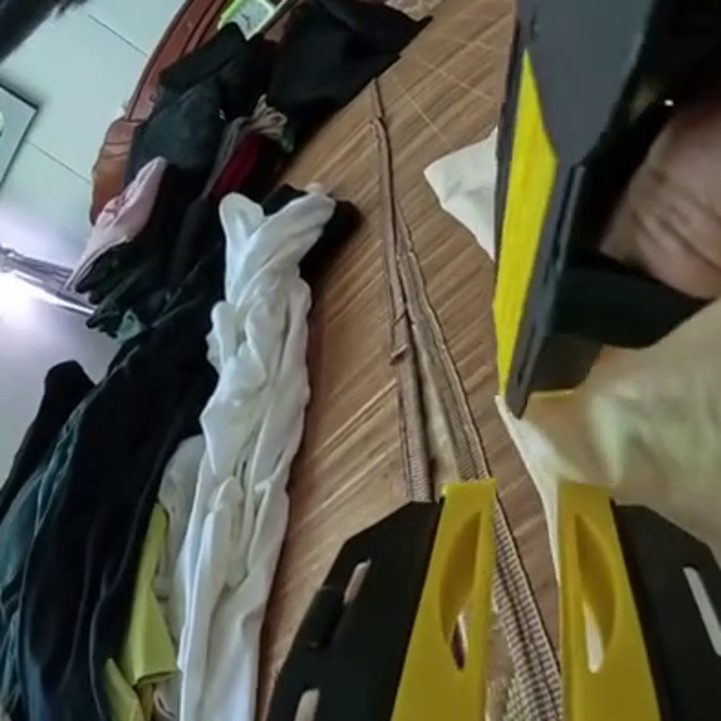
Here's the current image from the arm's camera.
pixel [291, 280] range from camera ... 50.2 cm
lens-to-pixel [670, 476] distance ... 13.8 cm
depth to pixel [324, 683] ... 7.0 cm
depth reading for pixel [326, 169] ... 84.5 cm
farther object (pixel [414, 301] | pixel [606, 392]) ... Pixel [414, 301]
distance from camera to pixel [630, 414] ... 16.3 cm
